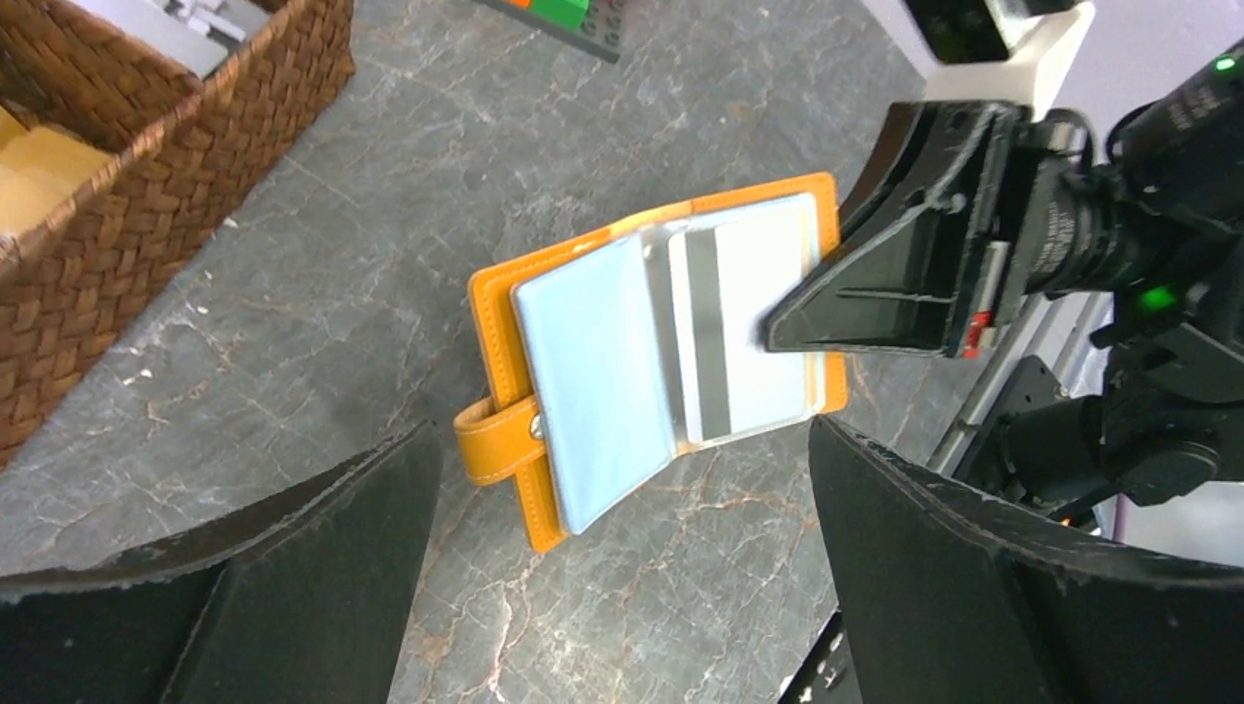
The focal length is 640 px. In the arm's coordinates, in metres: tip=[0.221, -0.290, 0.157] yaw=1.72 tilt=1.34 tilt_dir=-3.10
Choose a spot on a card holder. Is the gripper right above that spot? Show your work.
Card holder: pixel (588, 396)
Spot straight below the gripper: (528, 496)
Offset right in the image ≈ 0.014 m
Offset up in the image ≈ 0.030 m
Image right, in the arm's axes = (cos(yaw), sin(yaw)) = (cos(1.72), sin(1.72)) = (-0.149, 0.989)
Image up, in the arm's axes = (-sin(yaw), cos(yaw)) = (-0.989, -0.149)
Move = offset right × image right + offset up × image up = 0.014 × (-0.149, 0.989) + 0.030 × (-0.989, -0.149) = (-0.032, 0.009) m
Goal = tip + move = (0.221, -0.290) + (-0.032, 0.009) = (0.189, -0.281) m
Distance to move = √((-0.032)² + 0.009²) = 0.033 m
Lined up (within 0.02 m)? 0.033 ≥ 0.02, so no
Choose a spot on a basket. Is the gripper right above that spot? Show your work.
Basket: pixel (195, 135)
Spot straight below the gripper: (528, 496)
Offset right in the image ≈ -0.122 m
Offset up in the image ≈ 0.110 m
Image right, in the arm's axes = (cos(yaw), sin(yaw)) = (cos(1.72), sin(1.72)) = (-0.149, 0.989)
Image up, in the arm's axes = (-sin(yaw), cos(yaw)) = (-0.989, -0.149)
Move = offset right × image right + offset up × image up = -0.122 × (-0.149, 0.989) + 0.110 × (-0.989, -0.149) = (-0.091, -0.137) m
Goal = tip + move = (0.221, -0.290) + (-0.091, -0.137) = (0.130, -0.427) m
Distance to move = √((-0.091)² + (-0.137)²) = 0.164 m
Lined up (within 0.02 m)? 0.164 ≥ 0.02, so no
